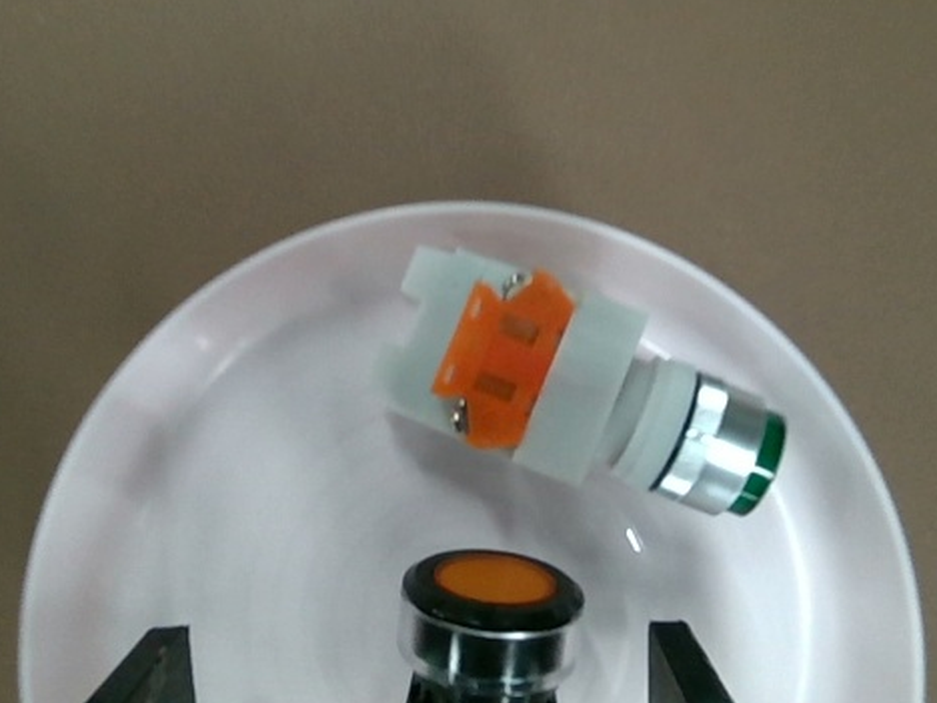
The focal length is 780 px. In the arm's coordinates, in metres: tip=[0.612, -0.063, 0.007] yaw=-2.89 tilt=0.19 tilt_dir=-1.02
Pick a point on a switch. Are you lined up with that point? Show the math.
Switch: at (491, 623)
Where the gripper would land: (420, 637)
Gap right in the image ≈ 0.017 m
Gap up in the image ≈ 0.012 m
Image right, in the arm's axes = (cos(yaw), sin(yaw)) = (cos(-2.89), sin(-2.89)) = (-0.969, -0.249)
Image up, in the arm's axes = (-sin(yaw), cos(yaw)) = (0.249, -0.969)
Move = gap right × image right + gap up × image up = 0.017 × (-0.969, -0.249) + 0.012 × (0.249, -0.969) = (-0.013, -0.016) m
Target = tip + move = (0.612, -0.063) + (-0.013, -0.016) = (0.599, -0.079) m
Distance to move = √((-0.013)² + (-0.016)²) = 0.021 m
Lined up (within 0.02 m)? 0.021 ≥ 0.02, so no
